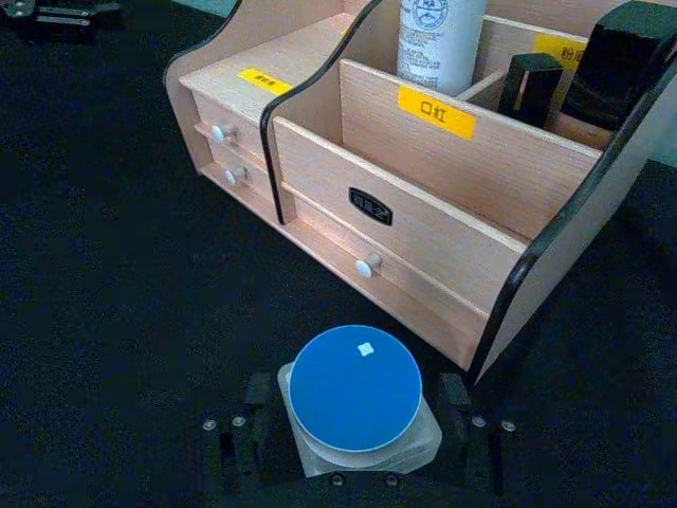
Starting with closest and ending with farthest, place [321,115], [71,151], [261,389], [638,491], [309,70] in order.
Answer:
[261,389], [638,491], [321,115], [309,70], [71,151]

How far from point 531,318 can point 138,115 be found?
0.421 metres

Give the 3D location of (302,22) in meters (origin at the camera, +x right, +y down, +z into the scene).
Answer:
(-0.029, -0.196, 0.351)

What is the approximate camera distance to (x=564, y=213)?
6.36 inches

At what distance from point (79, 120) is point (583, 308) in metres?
0.494

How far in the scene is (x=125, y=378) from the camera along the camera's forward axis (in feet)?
0.782

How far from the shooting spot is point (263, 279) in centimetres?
28.1

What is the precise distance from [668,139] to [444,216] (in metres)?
0.276

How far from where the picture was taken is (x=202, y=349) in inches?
9.76

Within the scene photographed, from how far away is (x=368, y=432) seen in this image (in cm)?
15.0

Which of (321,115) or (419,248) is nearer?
(419,248)

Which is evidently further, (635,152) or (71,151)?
(71,151)

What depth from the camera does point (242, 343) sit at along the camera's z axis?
249 millimetres

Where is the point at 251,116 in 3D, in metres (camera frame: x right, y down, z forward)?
(-0.053, -0.085, 0.258)

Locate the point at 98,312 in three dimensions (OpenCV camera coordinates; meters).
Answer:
(-0.154, 0.038, 0.269)

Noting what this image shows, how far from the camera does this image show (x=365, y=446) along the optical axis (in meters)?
0.147

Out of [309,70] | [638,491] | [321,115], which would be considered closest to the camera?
[638,491]

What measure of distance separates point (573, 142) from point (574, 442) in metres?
0.142

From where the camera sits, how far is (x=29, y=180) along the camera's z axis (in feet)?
1.212

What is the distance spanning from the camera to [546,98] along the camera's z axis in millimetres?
205

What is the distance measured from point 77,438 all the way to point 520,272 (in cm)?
23.2

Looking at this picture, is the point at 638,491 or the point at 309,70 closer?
the point at 638,491

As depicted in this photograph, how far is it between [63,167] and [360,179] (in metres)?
0.316
